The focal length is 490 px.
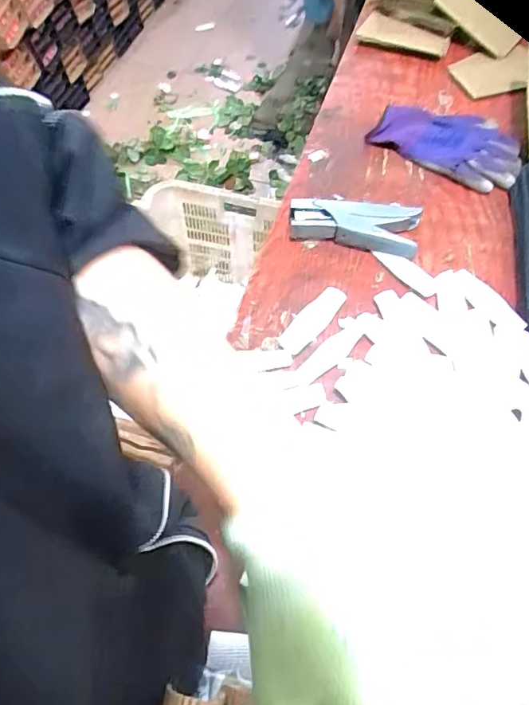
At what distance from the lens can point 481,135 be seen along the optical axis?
63.3cm

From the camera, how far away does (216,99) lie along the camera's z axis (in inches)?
84.51

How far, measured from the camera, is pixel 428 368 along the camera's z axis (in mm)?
472

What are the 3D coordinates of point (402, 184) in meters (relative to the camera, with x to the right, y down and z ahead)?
(0.182, -0.222, 0.640)

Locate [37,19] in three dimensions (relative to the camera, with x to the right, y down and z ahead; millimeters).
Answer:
(-784, -1149, 1676)

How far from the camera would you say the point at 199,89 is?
2.211m

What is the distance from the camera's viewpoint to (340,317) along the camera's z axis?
51.3 cm

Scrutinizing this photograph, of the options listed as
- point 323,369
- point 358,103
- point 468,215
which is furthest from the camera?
point 358,103

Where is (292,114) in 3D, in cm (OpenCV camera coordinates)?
(11.6, -98.1, 200.0)

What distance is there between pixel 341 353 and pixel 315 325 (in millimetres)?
41

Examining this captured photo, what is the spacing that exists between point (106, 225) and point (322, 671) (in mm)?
214

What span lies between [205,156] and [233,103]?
40.4 cm

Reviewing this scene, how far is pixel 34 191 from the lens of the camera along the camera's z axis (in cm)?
19.8

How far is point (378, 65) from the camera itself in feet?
2.551

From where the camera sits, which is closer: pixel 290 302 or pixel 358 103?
pixel 290 302

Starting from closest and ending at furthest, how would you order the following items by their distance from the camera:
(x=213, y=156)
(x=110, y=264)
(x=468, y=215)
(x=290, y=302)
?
(x=110, y=264) → (x=290, y=302) → (x=468, y=215) → (x=213, y=156)

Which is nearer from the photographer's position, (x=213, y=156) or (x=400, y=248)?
(x=400, y=248)

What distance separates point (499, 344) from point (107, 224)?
40.0cm

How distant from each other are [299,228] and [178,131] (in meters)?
1.645

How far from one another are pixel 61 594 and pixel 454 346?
41.2cm

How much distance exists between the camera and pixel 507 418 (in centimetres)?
44.0

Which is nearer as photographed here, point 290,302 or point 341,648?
point 341,648

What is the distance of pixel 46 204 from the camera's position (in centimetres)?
20.6
